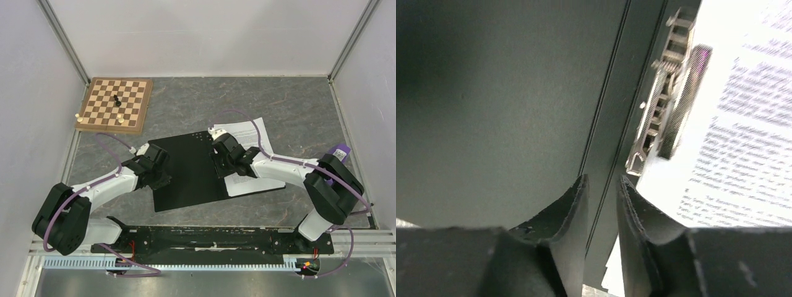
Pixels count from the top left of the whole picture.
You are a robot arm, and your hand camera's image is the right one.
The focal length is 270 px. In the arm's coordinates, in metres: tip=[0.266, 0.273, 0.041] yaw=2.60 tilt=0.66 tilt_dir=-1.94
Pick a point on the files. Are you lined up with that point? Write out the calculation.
Files: pixel (776, 136)
Going straight down, the gripper lands at: (608, 164)
Error right in the picture: about 0.100 m
Error up in the picture: about 0.022 m
Picture right, in the arm's axes = (cos(yaw), sin(yaw)) = (cos(2.60), sin(2.60)) = (-0.857, 0.516)
Picture up, in the arm's axes = (-sin(yaw), cos(yaw)) = (-0.516, -0.857)
Move = error right * picture right + error up * picture up = 0.100 * (-0.857, 0.516) + 0.022 * (-0.516, -0.857) = (-0.097, 0.033) m
Target = tip + move = (0.266, 0.273) + (-0.097, 0.033) = (0.169, 0.306) m
Length of the move = sqrt((-0.097)^2 + 0.033^2) = 0.102 m
Lined up (within 0.02 m)? 0.102 >= 0.02, so no
